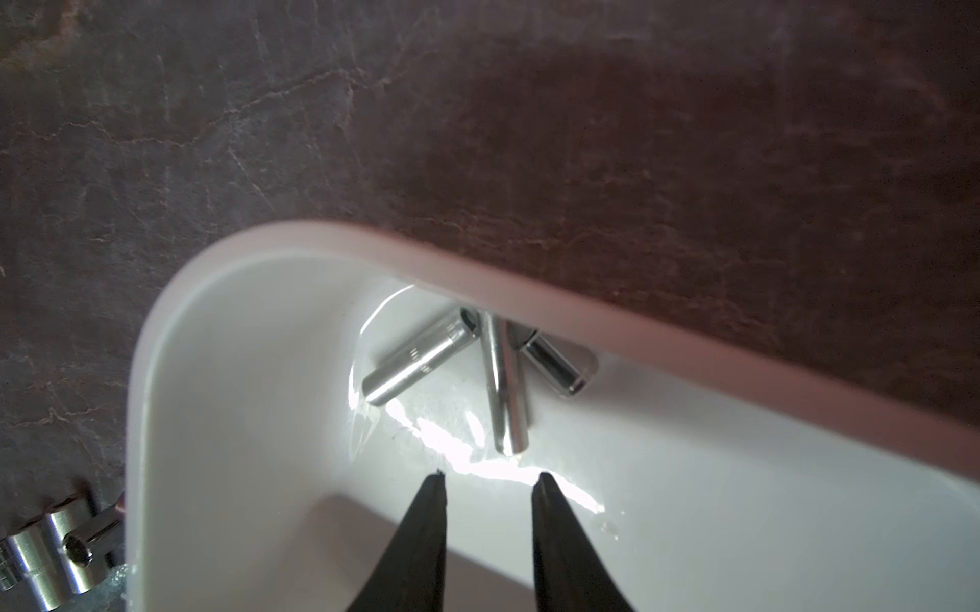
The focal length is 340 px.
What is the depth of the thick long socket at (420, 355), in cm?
12.4
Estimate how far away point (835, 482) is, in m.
0.105
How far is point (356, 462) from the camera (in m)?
0.144
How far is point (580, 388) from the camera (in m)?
0.115
